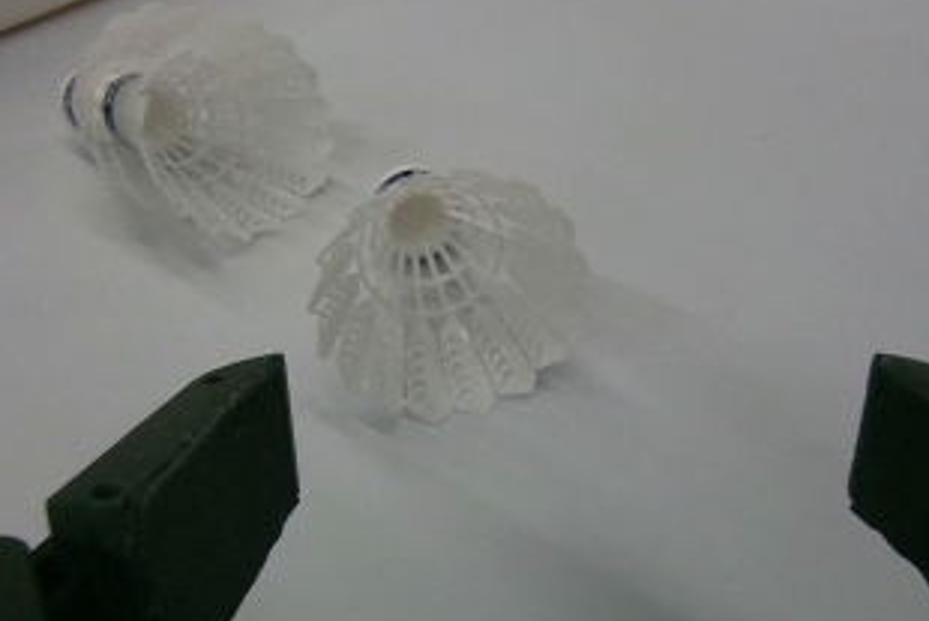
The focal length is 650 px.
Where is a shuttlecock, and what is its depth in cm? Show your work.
Location: (190, 94)
Opposite edges: (80, 63), (323, 167)
Size in pixels = sqrt((323 - 80)^2 + (167 - 63)^2) = 264 px
True size ≈ 9.1 cm
Depth = focal length * true size / size in pixels = 650 * 9.1 / 264 = 22.4 cm
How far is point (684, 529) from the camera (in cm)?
14.5
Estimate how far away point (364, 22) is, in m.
0.310
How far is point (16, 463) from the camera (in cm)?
15.8
